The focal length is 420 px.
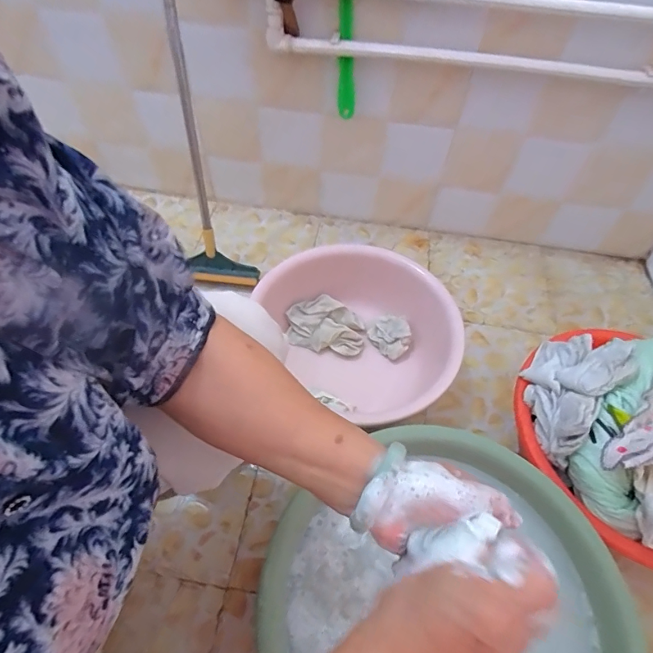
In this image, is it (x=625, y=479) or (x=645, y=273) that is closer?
(x=625, y=479)

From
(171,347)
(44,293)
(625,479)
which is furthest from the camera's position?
(625,479)

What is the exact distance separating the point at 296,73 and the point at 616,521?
95.8 cm

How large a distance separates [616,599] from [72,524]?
643 millimetres

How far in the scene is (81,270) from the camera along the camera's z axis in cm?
24.0

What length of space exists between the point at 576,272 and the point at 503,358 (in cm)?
36.2

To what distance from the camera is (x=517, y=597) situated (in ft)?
0.880

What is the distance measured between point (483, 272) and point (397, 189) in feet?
0.995

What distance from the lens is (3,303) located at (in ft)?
0.616

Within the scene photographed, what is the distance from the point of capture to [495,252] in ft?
3.648

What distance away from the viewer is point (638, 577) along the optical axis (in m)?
0.685

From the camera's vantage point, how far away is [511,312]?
99.2 cm

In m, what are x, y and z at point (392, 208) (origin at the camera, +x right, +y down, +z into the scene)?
(0.175, -0.312, 1.116)

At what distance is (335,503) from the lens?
0.336 meters

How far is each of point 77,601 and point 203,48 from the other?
945 millimetres

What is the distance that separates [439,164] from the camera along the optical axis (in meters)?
0.994

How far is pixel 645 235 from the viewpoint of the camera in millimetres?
1007

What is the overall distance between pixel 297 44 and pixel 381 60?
0.522ft

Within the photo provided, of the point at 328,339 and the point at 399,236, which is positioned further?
the point at 399,236

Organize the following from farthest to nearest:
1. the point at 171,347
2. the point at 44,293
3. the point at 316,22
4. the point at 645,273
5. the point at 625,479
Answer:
the point at 645,273, the point at 316,22, the point at 625,479, the point at 171,347, the point at 44,293

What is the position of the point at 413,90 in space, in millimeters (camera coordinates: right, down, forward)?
(176, -477, 852)

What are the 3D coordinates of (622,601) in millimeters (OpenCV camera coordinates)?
(379, 352, 539)

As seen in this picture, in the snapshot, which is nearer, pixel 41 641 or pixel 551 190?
pixel 41 641
